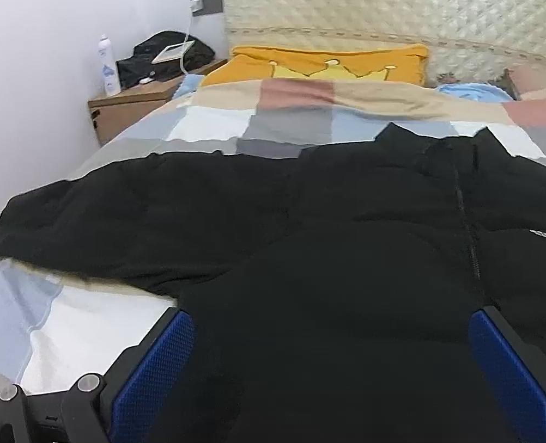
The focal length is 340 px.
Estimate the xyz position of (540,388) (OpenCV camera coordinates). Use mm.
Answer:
(61, 42, 53)

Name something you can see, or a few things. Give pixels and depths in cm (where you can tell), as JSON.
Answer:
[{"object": "yellow pillow", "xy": [332, 67], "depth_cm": 81.0}, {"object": "nightstand", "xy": [129, 104], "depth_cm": 104.7}, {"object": "headboard", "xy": [446, 13], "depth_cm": 78.4}, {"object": "bed", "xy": [36, 322]}, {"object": "zipper", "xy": [469, 235], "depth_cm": 32.1}]

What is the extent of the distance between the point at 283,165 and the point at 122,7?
4.112 ft

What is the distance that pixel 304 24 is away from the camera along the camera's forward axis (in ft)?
3.179

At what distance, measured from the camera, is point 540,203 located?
1.095 feet

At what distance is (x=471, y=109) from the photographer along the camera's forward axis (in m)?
0.672

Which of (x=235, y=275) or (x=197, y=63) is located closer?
(x=235, y=275)

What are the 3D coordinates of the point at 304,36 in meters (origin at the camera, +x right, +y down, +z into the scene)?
(0.083, -0.614, 0.993)

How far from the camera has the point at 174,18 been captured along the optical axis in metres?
1.236

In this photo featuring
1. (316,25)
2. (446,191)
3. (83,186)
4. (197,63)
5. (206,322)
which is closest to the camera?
(206,322)

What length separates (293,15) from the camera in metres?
0.963

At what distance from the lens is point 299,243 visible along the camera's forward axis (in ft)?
1.117

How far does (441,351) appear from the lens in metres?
0.227

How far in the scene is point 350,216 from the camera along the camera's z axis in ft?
1.207

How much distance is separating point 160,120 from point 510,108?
35.42 inches

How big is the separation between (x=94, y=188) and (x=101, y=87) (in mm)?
975

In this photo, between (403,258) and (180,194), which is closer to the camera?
(403,258)

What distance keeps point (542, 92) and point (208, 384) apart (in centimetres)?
98.9
